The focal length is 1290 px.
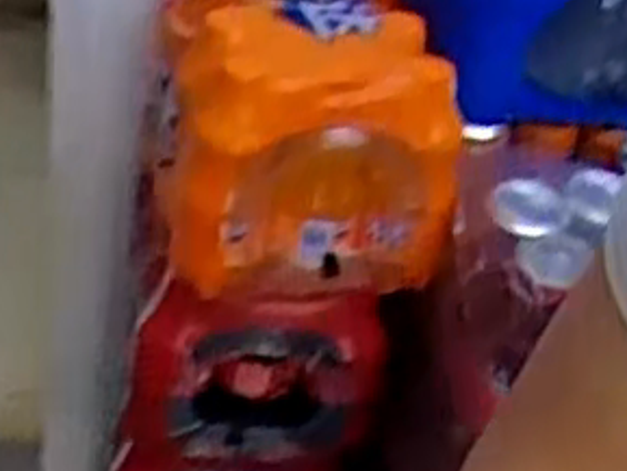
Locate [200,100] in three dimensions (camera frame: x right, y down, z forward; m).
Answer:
(-0.072, -0.085, 0.820)

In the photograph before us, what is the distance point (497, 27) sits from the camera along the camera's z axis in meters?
0.898

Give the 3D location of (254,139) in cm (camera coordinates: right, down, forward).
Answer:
(-3.7, -5.9, 80.4)

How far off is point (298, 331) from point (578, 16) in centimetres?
29.4

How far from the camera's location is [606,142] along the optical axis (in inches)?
38.70

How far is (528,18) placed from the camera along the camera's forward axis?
89.7 cm

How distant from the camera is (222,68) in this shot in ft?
2.712

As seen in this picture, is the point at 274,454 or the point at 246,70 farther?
the point at 274,454

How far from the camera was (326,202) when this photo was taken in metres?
0.852

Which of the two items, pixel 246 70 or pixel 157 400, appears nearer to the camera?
pixel 246 70

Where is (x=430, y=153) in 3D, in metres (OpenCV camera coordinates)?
(0.077, -0.054, 0.860)

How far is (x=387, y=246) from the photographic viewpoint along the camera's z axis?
0.889 metres

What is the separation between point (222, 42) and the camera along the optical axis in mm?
839

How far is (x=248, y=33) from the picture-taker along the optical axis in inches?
33.61

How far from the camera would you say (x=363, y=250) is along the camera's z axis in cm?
88.3

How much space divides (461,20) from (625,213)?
0.552 meters

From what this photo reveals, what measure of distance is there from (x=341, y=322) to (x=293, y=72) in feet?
0.660

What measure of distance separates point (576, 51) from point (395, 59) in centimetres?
14.6

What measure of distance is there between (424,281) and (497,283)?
125 millimetres

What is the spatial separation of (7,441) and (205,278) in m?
0.902
